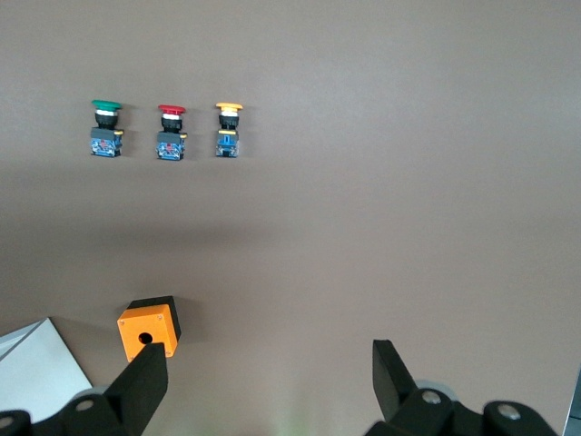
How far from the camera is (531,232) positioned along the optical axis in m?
0.624

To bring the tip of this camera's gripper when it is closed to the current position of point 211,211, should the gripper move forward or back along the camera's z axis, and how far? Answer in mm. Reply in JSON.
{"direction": "forward", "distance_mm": 405}

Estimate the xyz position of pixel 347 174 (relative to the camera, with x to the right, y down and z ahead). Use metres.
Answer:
(0.088, -0.072, 0.571)

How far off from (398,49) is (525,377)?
680 mm

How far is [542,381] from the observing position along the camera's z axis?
0.712m

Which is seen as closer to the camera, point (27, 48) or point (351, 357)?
point (27, 48)

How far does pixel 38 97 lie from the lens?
1.658 feet

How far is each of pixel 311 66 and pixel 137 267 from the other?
425 millimetres

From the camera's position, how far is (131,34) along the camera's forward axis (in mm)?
494

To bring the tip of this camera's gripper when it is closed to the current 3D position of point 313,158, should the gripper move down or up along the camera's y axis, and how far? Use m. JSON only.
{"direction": "up", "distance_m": 0.157}

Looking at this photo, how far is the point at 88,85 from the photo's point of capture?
507mm

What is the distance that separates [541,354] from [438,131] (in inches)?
19.90

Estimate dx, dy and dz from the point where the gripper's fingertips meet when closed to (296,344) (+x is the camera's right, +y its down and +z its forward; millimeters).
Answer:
(18, 170, 479)

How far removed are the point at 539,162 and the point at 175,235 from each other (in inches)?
24.58

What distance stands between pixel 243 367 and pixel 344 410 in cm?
22.3

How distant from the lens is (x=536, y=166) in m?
0.593

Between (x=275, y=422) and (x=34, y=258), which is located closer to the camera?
(x=34, y=258)

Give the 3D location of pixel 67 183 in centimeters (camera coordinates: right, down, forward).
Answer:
(-34.8, -5.5, 53.9)

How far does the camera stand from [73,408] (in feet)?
0.331

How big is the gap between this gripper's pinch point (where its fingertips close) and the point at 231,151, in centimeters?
39.6

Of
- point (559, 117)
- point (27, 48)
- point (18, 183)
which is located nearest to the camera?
point (27, 48)

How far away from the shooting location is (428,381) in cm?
68.9

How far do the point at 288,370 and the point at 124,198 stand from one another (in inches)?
16.52

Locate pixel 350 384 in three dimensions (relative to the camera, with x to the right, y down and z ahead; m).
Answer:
(0.112, 0.319, 0.676)

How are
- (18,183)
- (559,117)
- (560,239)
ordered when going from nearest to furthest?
1. (18,183)
2. (559,117)
3. (560,239)

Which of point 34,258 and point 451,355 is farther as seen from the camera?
point 451,355

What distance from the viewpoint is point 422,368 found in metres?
0.680
